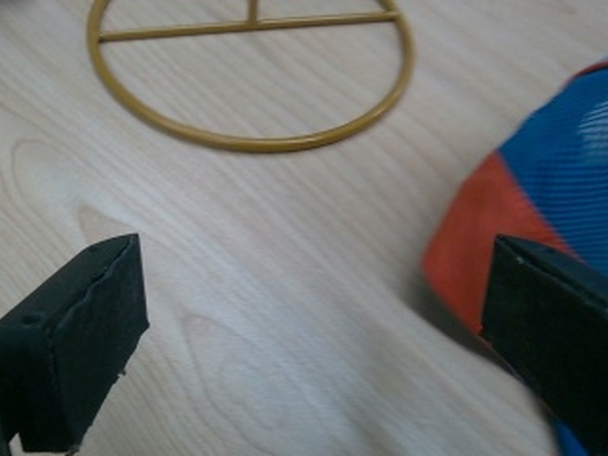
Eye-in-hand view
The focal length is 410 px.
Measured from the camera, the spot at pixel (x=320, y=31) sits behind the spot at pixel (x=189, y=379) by 3.6 in.
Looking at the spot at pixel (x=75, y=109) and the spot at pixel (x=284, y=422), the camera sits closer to the spot at pixel (x=284, y=422).
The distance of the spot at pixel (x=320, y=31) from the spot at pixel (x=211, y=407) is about 7.3 in.
